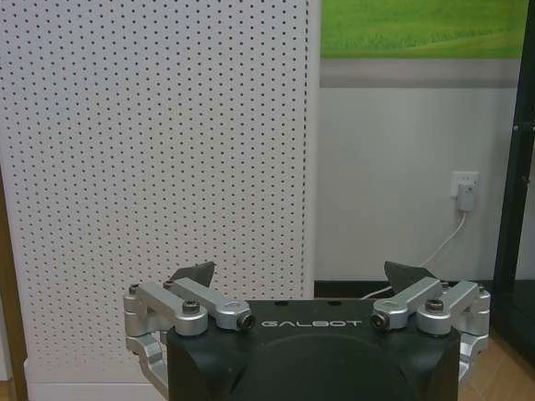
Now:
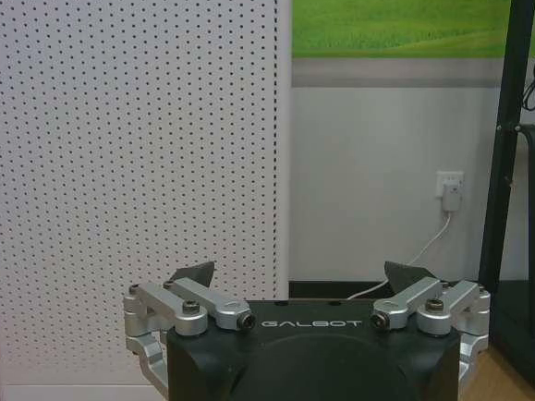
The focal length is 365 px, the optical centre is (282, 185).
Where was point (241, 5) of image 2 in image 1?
[273, 6]
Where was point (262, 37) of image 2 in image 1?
[294, 38]
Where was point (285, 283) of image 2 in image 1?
[311, 282]
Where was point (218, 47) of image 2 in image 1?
[249, 48]
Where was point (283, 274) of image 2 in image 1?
[309, 274]
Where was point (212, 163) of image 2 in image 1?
[242, 163]
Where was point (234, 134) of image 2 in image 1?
[263, 134]
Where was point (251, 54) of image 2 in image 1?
[282, 56]
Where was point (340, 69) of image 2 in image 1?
[356, 70]
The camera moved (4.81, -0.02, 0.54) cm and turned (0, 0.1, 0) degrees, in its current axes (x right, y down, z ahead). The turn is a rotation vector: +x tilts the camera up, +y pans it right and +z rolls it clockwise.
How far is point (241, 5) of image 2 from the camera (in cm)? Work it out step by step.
Same point in image 1: (273, 6)
Lens distortion: small
Corrected for the turn = (273, 6) rotated by (0, -0.1, 0) degrees = (272, 6)
Shift in x = 272 - 241 = 31 px
Pixels from centre = 272 - 282 = -10 px
Depth = (focal length * move right - pixels from centre * move ahead) / shift = (365 * 4.81 - (-10) * 0.54) / 31 = (1755.65 - (-5.4)) / 31 = 1761.05 / 31 = 56.8 cm
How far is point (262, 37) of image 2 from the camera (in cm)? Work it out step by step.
Same point in image 1: (294, 38)
Lens distortion: small
Corrected for the turn = (294, 38) rotated by (0, -0.1, 0) degrees = (293, 38)
Shift in x = 293 - 262 = 31 px
Pixels from centre = 293 - 282 = 11 px
Depth = (focal length * move right - pixels from centre * move ahead) / shift = (365 * 4.81 - 11 * 0.54) / 31 = (1755.65 - 5.94) / 31 = 1749.71 / 31 = 56.4 cm
